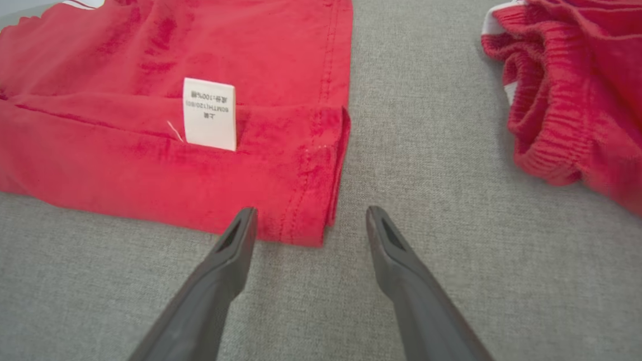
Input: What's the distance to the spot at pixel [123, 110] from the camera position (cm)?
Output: 15 cm.
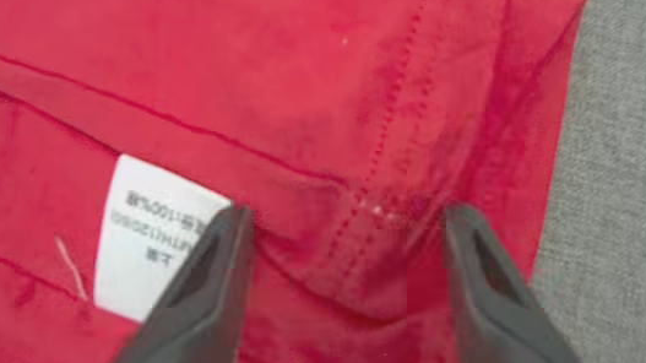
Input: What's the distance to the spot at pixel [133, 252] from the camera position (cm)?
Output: 11 cm.
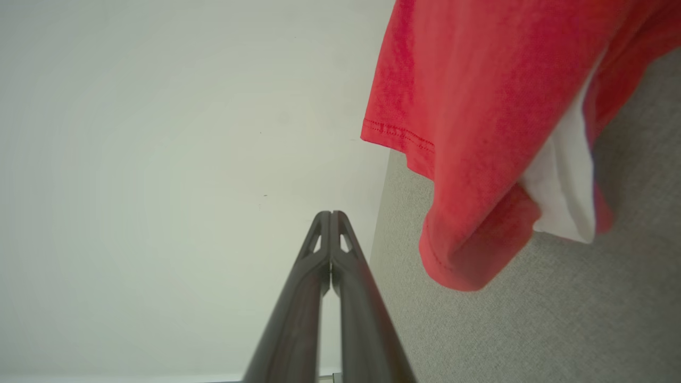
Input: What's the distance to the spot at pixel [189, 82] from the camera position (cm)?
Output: 46 cm.
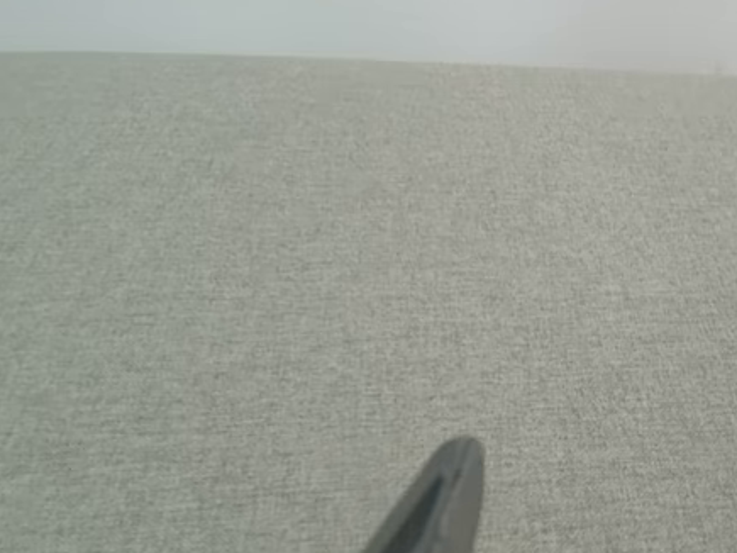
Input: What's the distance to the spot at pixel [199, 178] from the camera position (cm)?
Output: 30 cm.
